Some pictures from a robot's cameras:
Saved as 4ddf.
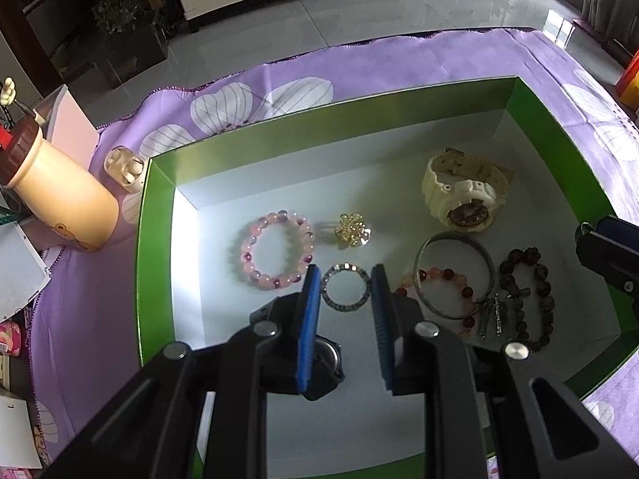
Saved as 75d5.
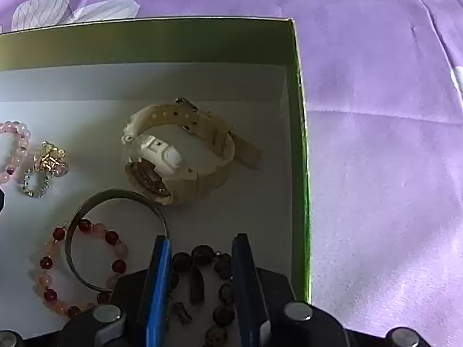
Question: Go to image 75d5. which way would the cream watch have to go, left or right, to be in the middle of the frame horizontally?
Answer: right

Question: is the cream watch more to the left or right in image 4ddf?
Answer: right

